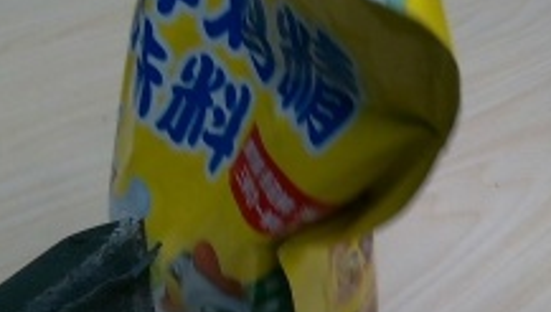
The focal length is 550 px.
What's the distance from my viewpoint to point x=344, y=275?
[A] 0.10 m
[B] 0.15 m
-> B
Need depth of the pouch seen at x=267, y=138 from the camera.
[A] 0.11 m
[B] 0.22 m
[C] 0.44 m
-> A
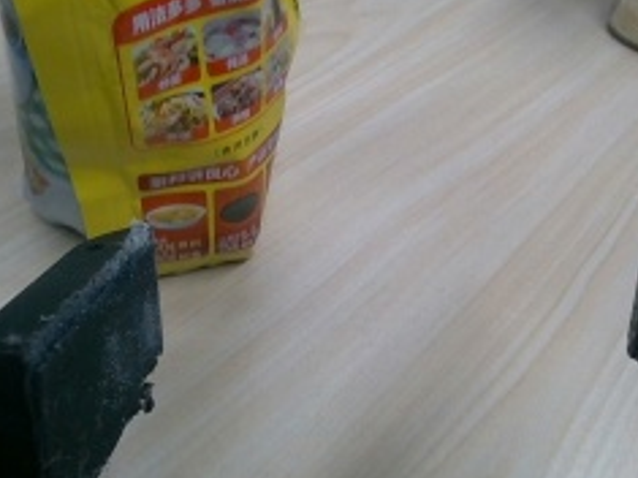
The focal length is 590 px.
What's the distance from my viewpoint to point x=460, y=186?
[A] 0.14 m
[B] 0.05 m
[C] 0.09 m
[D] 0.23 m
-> D
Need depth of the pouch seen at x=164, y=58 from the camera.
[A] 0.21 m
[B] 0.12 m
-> B
